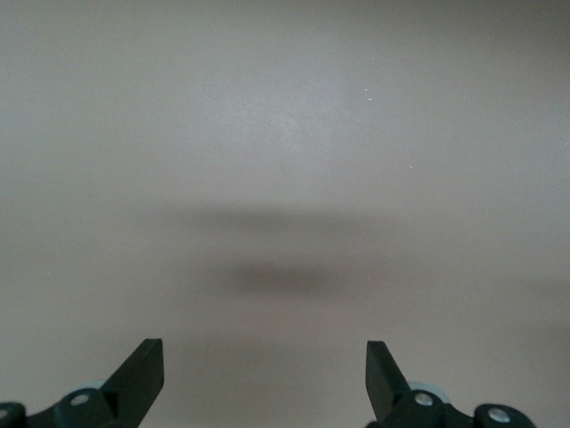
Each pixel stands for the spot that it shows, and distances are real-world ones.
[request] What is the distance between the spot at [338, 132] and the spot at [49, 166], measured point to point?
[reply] 37.9 centimetres.
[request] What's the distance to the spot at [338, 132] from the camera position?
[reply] 44.7 centimetres.
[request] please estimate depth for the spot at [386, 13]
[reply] 42.5 centimetres.
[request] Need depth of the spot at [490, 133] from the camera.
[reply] 44.8 centimetres.
